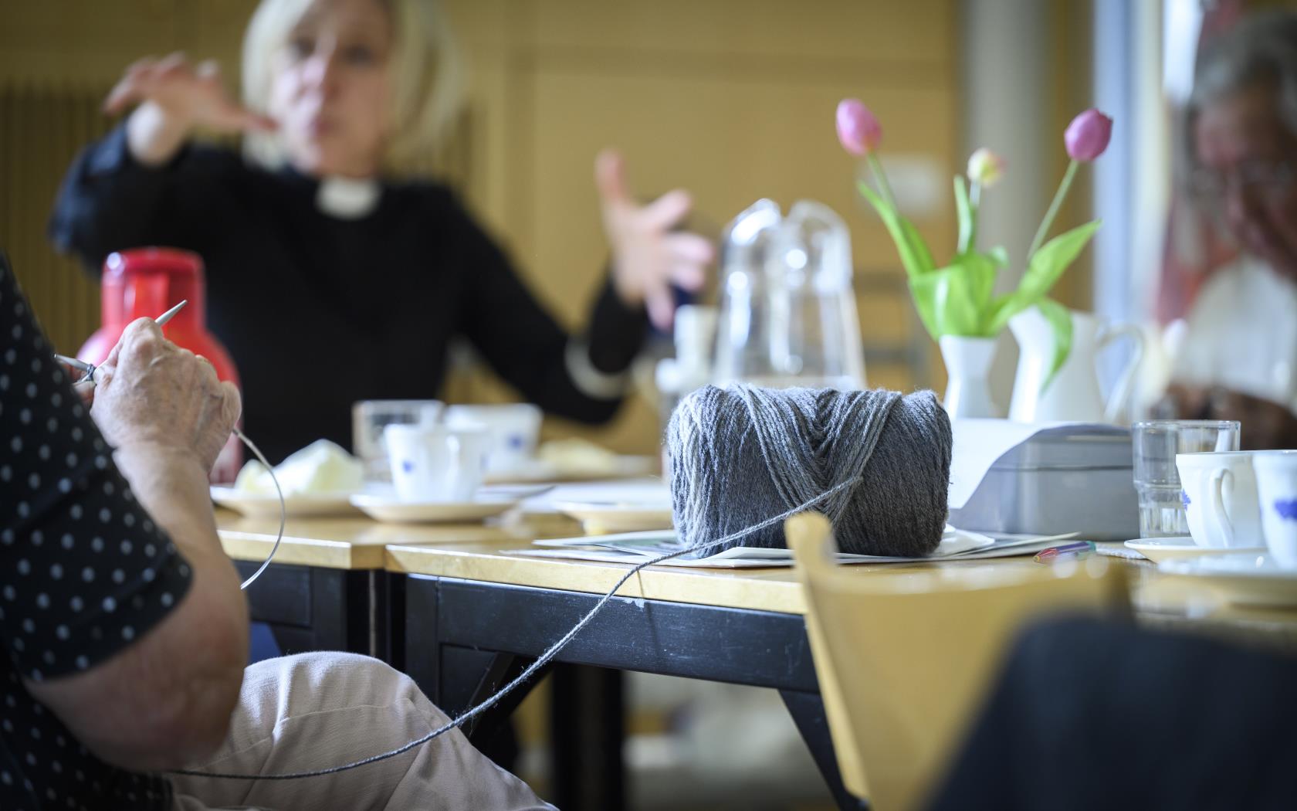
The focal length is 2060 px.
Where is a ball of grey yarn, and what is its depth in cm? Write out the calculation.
Location: (807, 462)
Edge pixels: (667, 457), (949, 473)
Apparent size = √((949 − 667)² + (473 − 457)²) = 282 px
Physical size ≈ 17.0 cm
Distance from the camera = focal length × physical size ÷ apparent size = 2060 × 17.0 ÷ 282 = 124.2 cm
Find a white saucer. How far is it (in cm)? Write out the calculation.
Location: (429, 509)
Edge pixels: (352, 502), (515, 505)
Apparent size = √((515 − 352)² + (505 − 502)²) = 163 px
Physical size ≈ 11.9 cm
Distance from the camera = focal length × physical size ÷ apparent size = 2060 × 11.9 ÷ 163 = 150.4 cm
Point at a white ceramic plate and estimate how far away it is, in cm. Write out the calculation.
Location: (572, 471)
Edge pixels: (485, 478), (655, 466)
Apparent size = √((655 − 485)² + (478 − 466)²) = 170 px
Physical size ≈ 16.8 cm
Distance from the camera = focal length × physical size ÷ apparent size = 2060 × 16.8 ÷ 170 = 203.6 cm
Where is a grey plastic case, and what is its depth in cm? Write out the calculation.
Location: (1058, 486)
Edge pixels: (951, 510), (1132, 474)
Apparent size = √((1132 − 951)² + (510 − 474)²) = 185 px
Physical size ≈ 12.1 cm
Distance from the camera = focal length × physical size ÷ apparent size = 2060 × 12.1 ÷ 185 = 134.7 cm
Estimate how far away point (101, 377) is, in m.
1.198
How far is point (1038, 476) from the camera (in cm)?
134.7
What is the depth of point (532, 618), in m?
1.270
